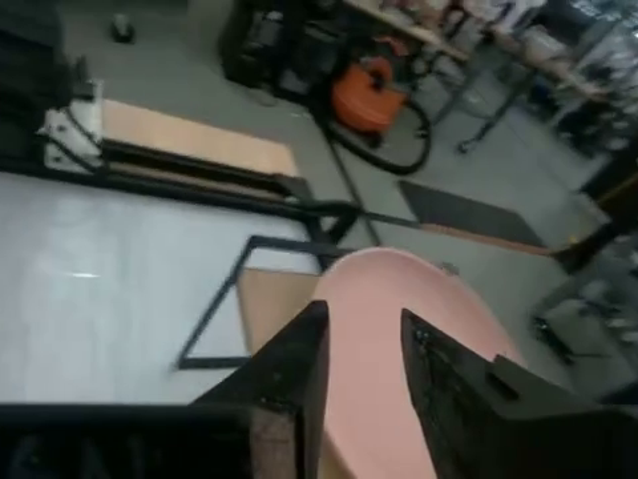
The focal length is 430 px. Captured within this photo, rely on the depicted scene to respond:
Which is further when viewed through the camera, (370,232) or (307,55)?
(307,55)

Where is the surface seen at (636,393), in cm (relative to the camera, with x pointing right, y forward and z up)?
(141.5, 190.4, -68.6)

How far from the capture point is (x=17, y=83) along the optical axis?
1.234 feet

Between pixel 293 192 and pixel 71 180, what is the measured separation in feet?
0.937

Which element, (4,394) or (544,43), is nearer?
(4,394)

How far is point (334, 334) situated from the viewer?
1.001 feet

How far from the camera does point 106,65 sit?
6.971 feet

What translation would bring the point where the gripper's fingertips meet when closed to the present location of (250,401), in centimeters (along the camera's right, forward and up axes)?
(-1.9, -5.0, -0.3)

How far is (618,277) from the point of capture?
2300mm

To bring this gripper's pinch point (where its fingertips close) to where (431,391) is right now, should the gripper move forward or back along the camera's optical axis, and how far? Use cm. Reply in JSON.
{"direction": "back", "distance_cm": 2.8}

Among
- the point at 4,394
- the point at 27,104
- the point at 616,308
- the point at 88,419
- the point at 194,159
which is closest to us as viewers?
the point at 88,419

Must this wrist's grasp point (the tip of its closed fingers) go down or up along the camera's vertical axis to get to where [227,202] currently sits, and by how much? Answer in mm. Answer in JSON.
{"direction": "up", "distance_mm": 67}

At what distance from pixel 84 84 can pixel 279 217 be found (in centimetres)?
30.3

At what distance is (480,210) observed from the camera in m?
3.181

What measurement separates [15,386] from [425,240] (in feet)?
7.724

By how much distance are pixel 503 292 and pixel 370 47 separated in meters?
1.761

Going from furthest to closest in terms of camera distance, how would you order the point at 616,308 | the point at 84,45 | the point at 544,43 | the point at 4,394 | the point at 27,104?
the point at 544,43 > the point at 616,308 > the point at 84,45 > the point at 27,104 > the point at 4,394

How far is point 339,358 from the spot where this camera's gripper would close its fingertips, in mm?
196

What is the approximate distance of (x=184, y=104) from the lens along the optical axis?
2.234 meters

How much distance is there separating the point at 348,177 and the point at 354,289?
89.12 inches

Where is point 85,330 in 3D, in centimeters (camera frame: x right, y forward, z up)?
(-20.3, 37.0, -7.9)

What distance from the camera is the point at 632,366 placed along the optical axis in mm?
2280

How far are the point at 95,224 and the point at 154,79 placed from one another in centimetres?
208.7

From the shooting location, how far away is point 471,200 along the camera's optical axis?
319.9 centimetres

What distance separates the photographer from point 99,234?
0.441 meters

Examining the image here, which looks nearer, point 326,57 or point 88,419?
point 88,419

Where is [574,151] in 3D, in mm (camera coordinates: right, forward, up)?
(3151, 5282, 1089)
